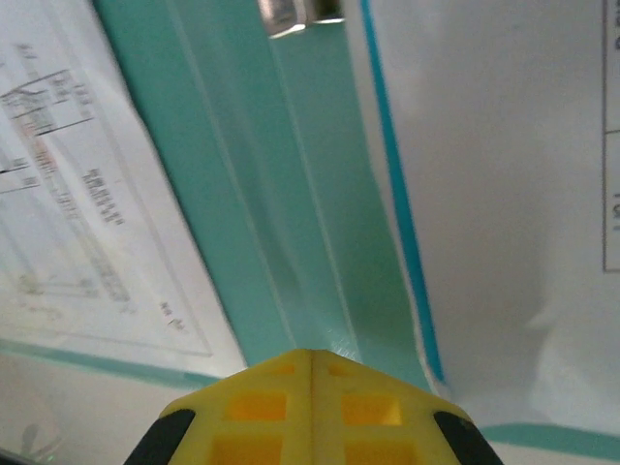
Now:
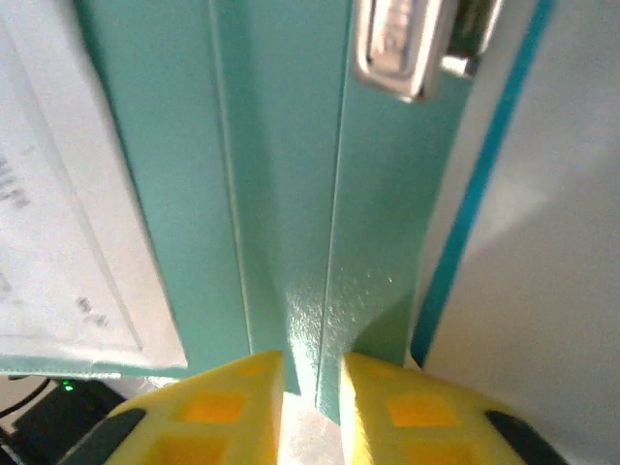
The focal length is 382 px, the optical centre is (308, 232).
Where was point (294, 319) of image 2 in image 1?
moved
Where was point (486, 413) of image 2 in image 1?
on the gripper
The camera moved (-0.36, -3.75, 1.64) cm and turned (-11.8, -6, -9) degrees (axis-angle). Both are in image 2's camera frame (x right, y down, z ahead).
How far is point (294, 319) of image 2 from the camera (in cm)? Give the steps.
Match in image 1: it moved, so can't triangulate
Estimated depth ≈ 9.4 cm
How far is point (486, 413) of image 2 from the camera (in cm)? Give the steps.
Match in image 1: it moves with the camera, so can't triangulate
Estimated depth ≈ 6.3 cm
